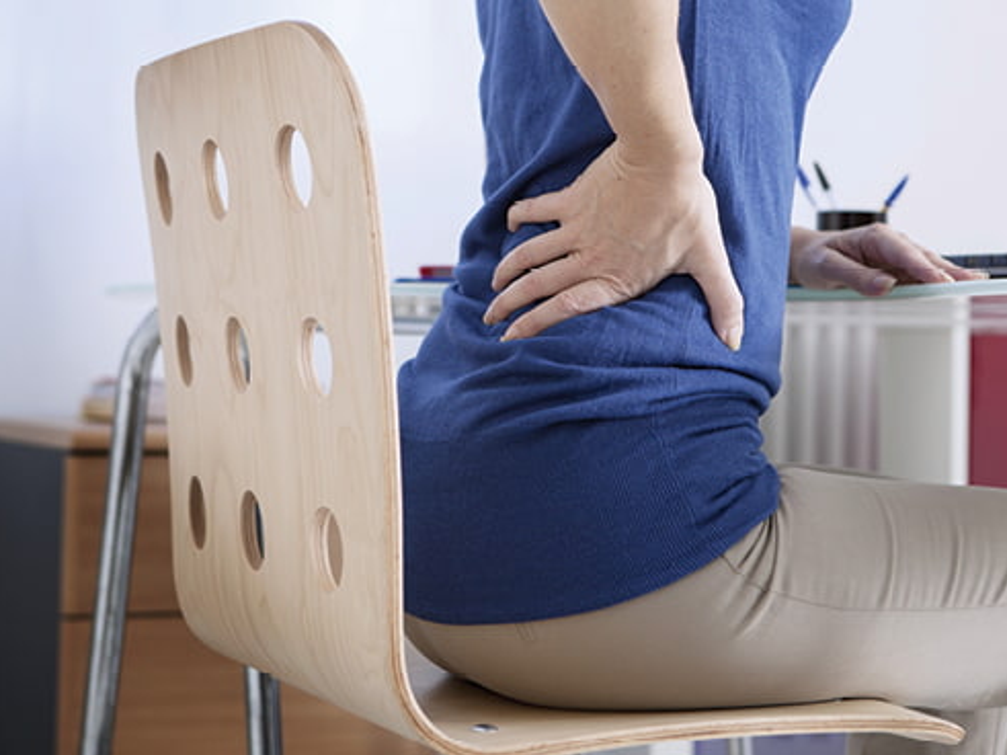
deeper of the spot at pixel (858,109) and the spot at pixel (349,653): The spot at pixel (858,109).
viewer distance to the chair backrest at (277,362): 1.7 metres.
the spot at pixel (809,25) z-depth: 1.8 metres.
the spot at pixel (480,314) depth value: 1.7 metres.
